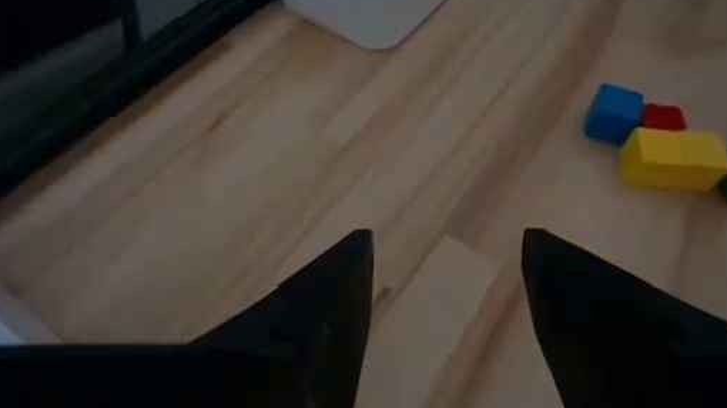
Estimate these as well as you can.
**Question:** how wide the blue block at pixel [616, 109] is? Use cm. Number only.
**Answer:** 3.5

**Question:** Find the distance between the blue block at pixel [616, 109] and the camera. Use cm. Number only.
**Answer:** 33.1

